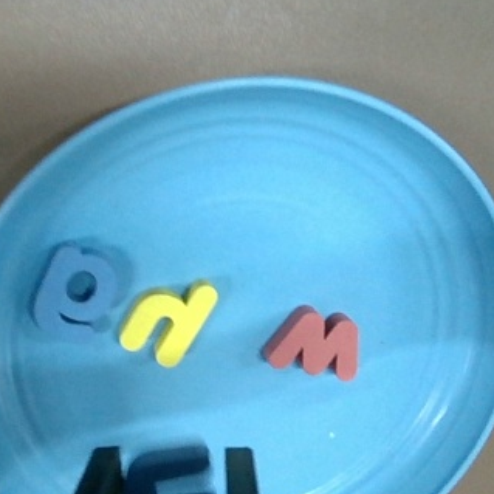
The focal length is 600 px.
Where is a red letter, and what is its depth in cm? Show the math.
Position in the image: (315, 341)
Opposite edges: (274, 334), (358, 350)
Size in pixels = √((358 - 274)² + (350 - 334)²) = 86 px
Actual size ≈ 3.3 cm
Depth = focal length × actual size / size in pixels = 600 × 3.3 / 86 = 23.0 cm
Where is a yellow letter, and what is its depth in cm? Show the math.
Position in the image: (177, 327)
Opposite edges: (139, 298), (197, 334)
Size in pixels = √((197 - 139)² + (334 - 298)²) = 68 px
Actual size ≈ 2.4 cm
Depth = focal length × actual size / size in pixels = 600 × 2.4 / 68 = 21.2 cm
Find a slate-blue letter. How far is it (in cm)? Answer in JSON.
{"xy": [75, 287], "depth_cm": 20.1}
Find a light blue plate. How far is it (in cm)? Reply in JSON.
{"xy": [378, 226], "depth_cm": 21.3}
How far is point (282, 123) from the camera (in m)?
0.191
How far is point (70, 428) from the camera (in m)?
0.217
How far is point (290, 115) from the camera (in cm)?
18.8
